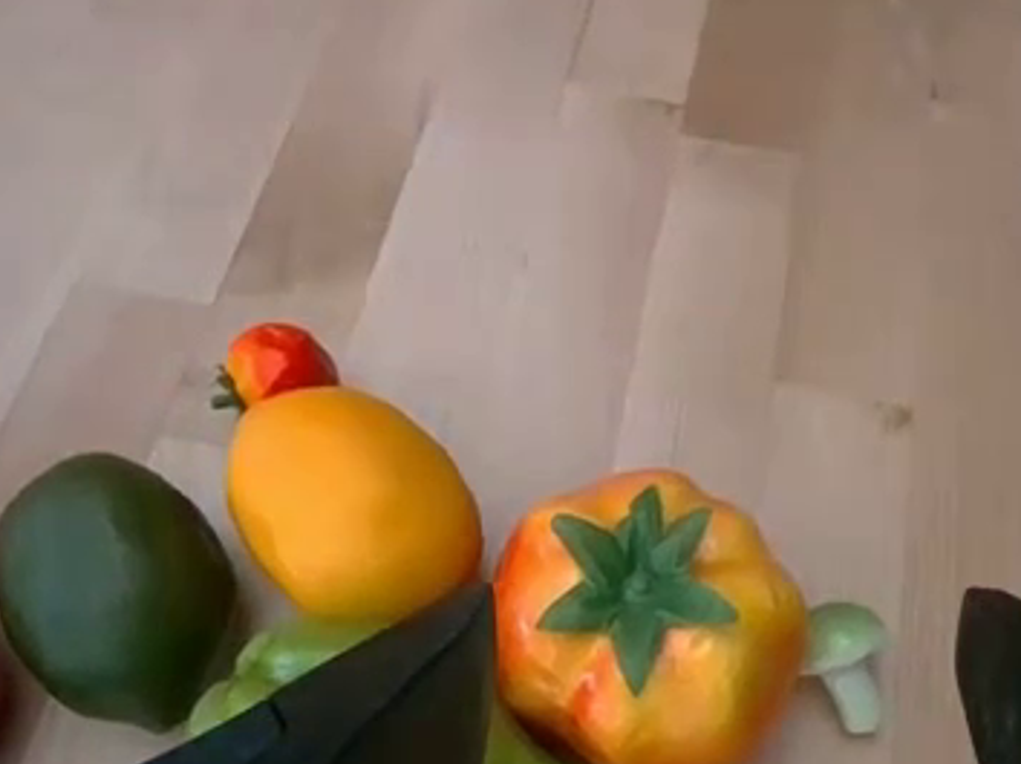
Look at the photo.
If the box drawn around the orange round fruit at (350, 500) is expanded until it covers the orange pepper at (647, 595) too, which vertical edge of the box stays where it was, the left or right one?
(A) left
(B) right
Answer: (A) left
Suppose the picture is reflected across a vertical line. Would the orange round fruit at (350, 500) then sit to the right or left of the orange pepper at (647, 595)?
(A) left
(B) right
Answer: (B) right
